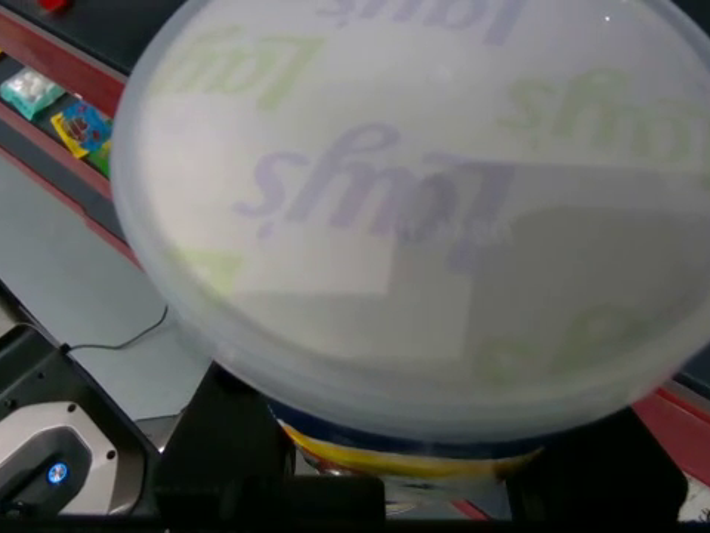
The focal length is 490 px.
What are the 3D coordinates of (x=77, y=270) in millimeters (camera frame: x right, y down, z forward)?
(-801, 11, 1383)

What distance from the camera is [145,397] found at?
1211 millimetres

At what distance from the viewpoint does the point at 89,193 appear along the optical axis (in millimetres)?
1346

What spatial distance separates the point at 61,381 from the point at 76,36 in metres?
0.30

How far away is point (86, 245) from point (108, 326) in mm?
278

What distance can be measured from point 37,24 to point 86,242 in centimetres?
112.0

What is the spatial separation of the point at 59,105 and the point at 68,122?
0.11 meters

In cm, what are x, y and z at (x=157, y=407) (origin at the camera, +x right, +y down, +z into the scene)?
(-49.4, 35.4, 120.1)

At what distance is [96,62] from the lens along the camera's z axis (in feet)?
1.28

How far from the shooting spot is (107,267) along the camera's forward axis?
1.37 m

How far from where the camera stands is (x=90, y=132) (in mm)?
892

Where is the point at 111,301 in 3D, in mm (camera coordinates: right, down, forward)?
(-673, 97, 1327)

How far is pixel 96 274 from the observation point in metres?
1.37

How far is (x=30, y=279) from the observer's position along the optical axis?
1.40 meters

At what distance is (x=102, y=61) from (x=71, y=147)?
59.2cm

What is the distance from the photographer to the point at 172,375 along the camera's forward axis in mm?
1222

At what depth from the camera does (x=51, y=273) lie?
54.80 inches
